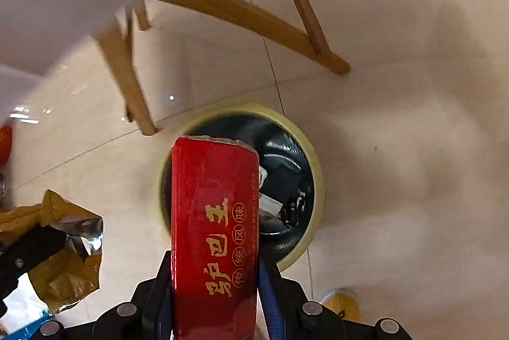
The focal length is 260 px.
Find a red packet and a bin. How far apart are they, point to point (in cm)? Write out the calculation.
Red packet: at (215, 240), depth: about 9.8 cm
Bin: at (317, 176), depth: about 30.3 cm
Difference across the image: about 13.0 cm
Depth difference = 30.3 - 9.8 = 20.5 cm
Distance = sqrt(difference across the image^2 + depth difference^2) = sqrt(13.0^2 + 20.5^2) = 24.3 cm
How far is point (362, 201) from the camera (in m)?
0.489
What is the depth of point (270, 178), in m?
0.535
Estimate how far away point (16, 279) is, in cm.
10.6
